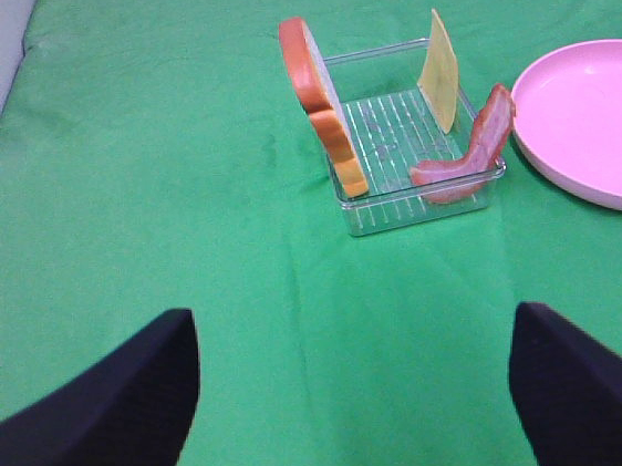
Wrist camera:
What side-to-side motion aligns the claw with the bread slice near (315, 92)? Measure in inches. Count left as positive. 0.8
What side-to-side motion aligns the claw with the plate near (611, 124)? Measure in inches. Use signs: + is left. -9.3
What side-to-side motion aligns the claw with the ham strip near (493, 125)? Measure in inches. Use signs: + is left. -4.5
